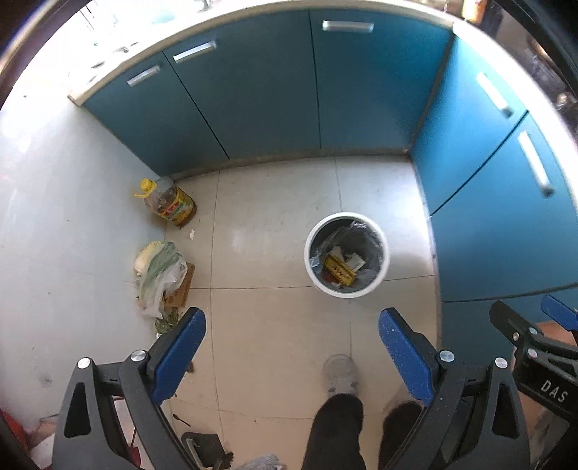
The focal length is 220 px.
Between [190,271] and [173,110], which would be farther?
[190,271]

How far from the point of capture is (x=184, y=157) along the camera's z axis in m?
0.852

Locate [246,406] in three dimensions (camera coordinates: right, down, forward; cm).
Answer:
(-18.0, 68.6, 74.8)

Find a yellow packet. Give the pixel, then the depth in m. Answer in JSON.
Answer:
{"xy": [339, 269], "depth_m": 0.779}

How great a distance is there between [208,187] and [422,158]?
3.258ft

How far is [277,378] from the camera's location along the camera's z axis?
76.7 centimetres

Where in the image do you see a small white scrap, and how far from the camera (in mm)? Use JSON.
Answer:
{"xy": [192, 234], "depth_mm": 983}

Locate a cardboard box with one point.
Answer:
[181, 290]

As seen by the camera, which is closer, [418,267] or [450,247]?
[450,247]

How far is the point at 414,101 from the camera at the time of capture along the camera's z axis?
54.2 cm

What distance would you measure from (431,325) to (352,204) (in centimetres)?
62.1

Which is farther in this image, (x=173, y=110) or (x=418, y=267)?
(x=418, y=267)

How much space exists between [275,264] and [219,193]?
17.74 inches

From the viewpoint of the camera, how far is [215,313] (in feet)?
2.858

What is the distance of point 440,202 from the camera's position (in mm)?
626

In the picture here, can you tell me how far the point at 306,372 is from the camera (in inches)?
29.86

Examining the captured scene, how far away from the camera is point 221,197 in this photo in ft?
3.306

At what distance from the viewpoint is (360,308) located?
0.789 metres

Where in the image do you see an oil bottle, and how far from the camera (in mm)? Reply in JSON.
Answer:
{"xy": [170, 203], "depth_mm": 828}

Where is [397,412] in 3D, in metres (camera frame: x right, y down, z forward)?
(0.434, 0.663, 0.611)

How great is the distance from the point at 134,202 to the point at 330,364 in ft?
3.455

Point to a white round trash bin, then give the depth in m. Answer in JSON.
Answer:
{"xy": [384, 268], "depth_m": 0.573}
